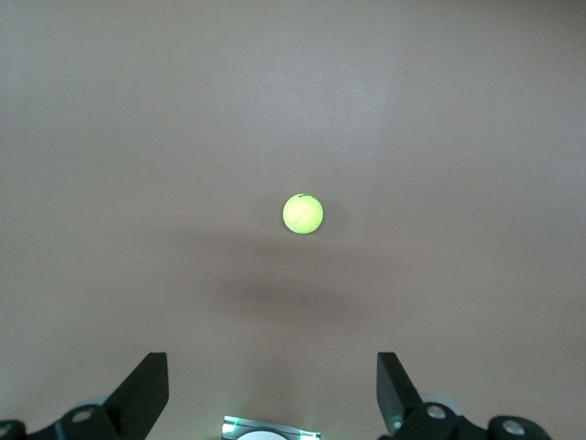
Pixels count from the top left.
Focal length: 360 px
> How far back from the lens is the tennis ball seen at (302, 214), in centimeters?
57.6
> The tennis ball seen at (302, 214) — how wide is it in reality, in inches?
2.7
